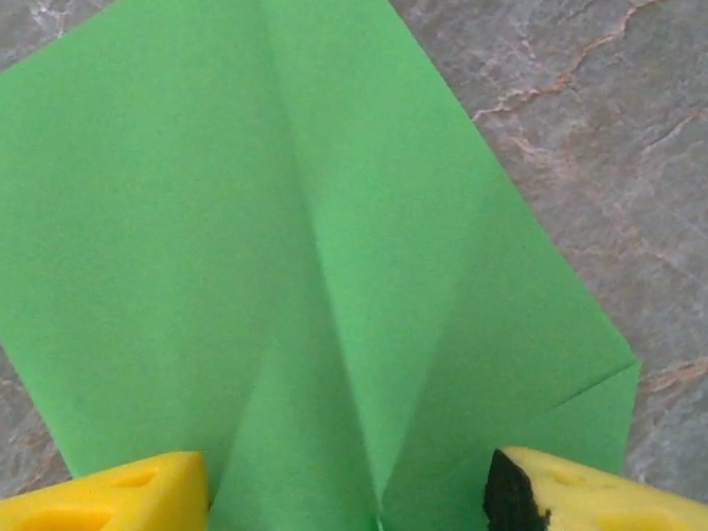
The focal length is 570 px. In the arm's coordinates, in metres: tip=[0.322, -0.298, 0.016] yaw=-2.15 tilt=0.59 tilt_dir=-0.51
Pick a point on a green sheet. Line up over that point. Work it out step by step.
Green sheet: at (242, 241)
Spot straight below the gripper: (343, 477)
Gap right in the picture ≈ -0.018 m
Gap up in the picture ≈ 0.041 m
Picture right, in the arm's axes = (cos(yaw), sin(yaw)) = (cos(-2.15), sin(-2.15)) = (-0.547, -0.837)
Picture up, in the arm's axes = (-sin(yaw), cos(yaw)) = (0.837, -0.547)
Move = gap right × picture right + gap up × picture up = -0.018 × (-0.547, -0.837) + 0.041 × (0.837, -0.547) = (0.044, -0.007) m
New position = tip + move = (0.322, -0.298) + (0.044, -0.007) = (0.366, -0.305) m
Length of the move = √(0.044² + (-0.007)²) = 0.045 m
Lined up to begin with (within 0.02 m)? 0.045 ≥ 0.02, so no
